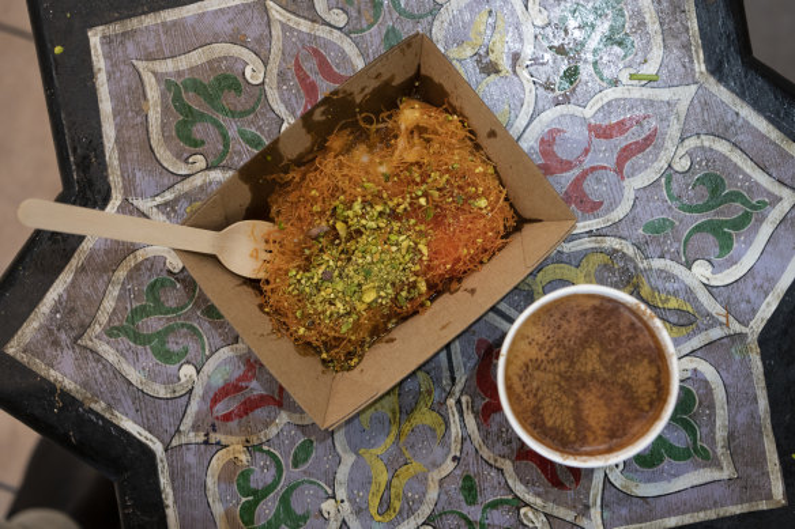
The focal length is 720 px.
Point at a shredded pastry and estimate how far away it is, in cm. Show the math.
Location: (379, 227)
Edge pixels: (281, 331), (471, 132)
Size in pixels = √((471 − 281)² + (331 − 132)²) = 275 px
True size ≈ 14.5 cm
Depth = focal length × true size / size in pixels = 720 × 14.5 / 275 = 38.0 cm
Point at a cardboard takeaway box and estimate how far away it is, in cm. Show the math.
Location: (447, 309)
Edge pixels: (270, 369), (485, 105)
Size in pixels = √((485 − 270)² + (369 − 105)²) = 340 px
True size ≈ 17.4 cm
Depth = focal length × true size / size in pixels = 720 × 17.4 / 340 = 36.8 cm
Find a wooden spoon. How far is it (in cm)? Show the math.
Location: (147, 231)
Edge pixels: (17, 212), (270, 250)
Size in pixels = √((270 − 17)² + (250 − 212)²) = 256 px
True size ≈ 12.1 cm
Depth = focal length × true size / size in pixels = 720 × 12.1 / 256 = 34.0 cm
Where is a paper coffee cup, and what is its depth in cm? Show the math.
Location: (588, 376)
Edge pixels: (566, 287), (609, 464)
Size in pixels = √((609 − 566)² + (464 − 287)²) = 182 px
True size ≈ 9.3 cm
Depth = focal length × true size / size in pixels = 720 × 9.3 / 182 = 36.8 cm
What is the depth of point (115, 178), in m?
0.412
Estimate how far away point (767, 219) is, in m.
0.413
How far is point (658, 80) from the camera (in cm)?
41.2
